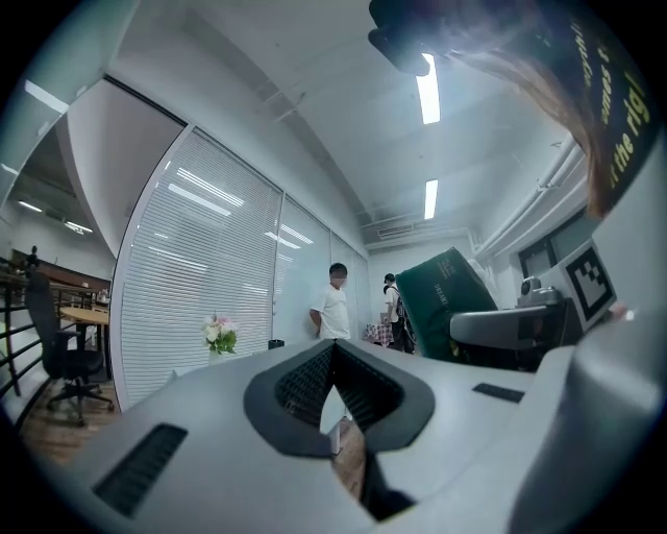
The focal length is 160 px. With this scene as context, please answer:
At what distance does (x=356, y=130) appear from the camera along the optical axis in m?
1.828

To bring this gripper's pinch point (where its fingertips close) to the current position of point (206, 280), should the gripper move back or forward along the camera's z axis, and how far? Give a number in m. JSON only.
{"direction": "forward", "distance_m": 0.739}

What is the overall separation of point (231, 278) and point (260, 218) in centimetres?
60.6

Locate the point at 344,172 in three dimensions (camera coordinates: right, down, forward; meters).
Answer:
(0.204, -1.641, 2.596)

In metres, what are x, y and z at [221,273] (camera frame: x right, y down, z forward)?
(-0.771, 0.071, 0.951)

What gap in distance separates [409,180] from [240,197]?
296.1cm

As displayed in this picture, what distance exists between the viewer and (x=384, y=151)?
84.93 inches

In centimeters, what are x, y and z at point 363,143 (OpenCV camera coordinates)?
(45.7, -182.8, 202.5)

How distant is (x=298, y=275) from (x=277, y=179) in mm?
1081

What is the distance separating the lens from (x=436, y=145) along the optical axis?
1889 millimetres

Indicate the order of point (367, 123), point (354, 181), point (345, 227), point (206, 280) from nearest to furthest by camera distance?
point (206, 280) < point (367, 123) < point (354, 181) < point (345, 227)

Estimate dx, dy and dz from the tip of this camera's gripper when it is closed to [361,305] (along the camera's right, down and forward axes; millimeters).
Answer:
(637, 906, 3405)

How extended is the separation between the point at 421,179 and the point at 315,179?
2081 mm

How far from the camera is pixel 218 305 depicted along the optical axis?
2.930 feet

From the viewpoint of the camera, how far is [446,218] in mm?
3592

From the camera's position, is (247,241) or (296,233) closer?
(247,241)

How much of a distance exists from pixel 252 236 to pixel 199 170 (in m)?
0.654

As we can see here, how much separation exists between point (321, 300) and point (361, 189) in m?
2.434

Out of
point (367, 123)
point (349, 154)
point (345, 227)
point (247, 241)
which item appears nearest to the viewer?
point (247, 241)

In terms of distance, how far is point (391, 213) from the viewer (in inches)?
149.30

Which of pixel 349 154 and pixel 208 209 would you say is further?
pixel 349 154

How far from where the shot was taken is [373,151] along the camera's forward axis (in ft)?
7.113

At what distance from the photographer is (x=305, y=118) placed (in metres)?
1.638

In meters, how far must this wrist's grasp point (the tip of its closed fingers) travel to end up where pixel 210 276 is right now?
1.116

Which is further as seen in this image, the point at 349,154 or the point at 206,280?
the point at 349,154

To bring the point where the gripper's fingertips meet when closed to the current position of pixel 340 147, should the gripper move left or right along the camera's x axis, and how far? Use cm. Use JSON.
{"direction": "right", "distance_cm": 10.2}

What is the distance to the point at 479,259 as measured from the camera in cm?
284.8
